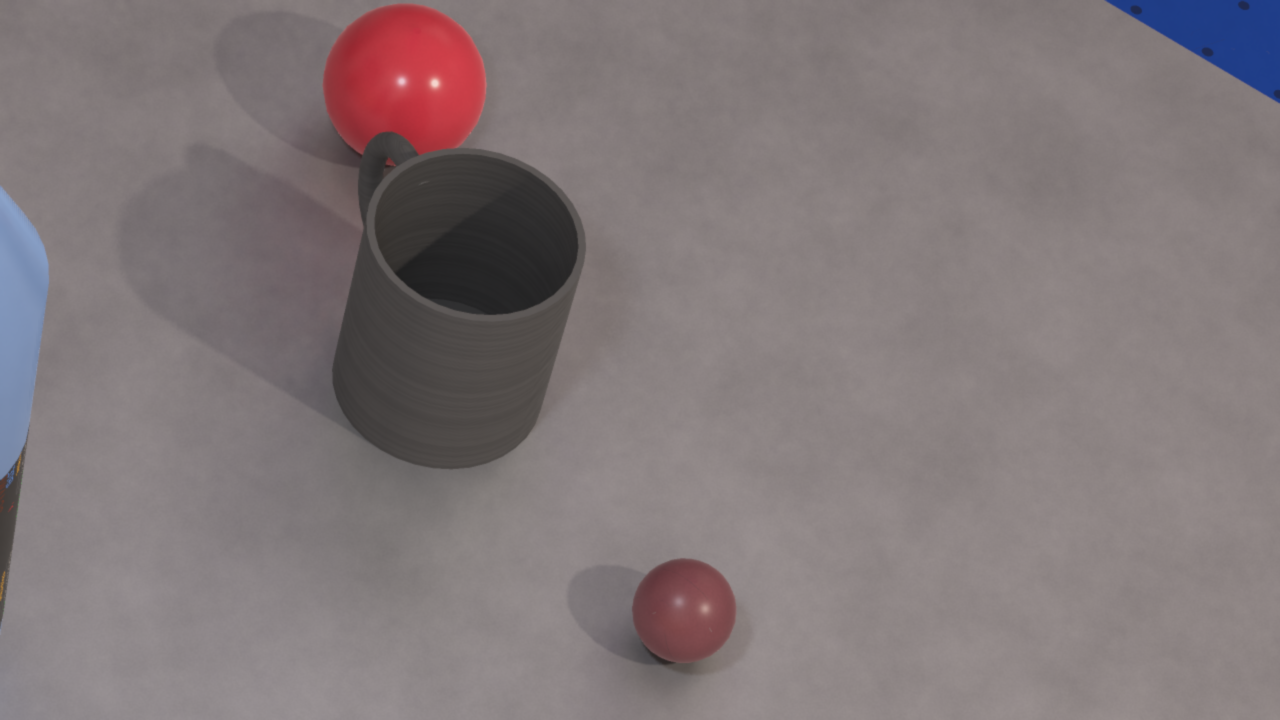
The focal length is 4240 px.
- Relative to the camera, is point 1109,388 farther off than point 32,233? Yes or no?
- yes
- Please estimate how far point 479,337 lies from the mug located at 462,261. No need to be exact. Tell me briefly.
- The vector from point 479,337 to the mug located at 462,261 has a length of 0.1 meters.
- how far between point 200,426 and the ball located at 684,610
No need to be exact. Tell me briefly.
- As the crow flies, point 200,426 to the ball located at 684,610 is 0.2 meters.
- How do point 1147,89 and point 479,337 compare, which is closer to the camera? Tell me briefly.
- Between point 1147,89 and point 479,337, the one closer to the camera is point 479,337.
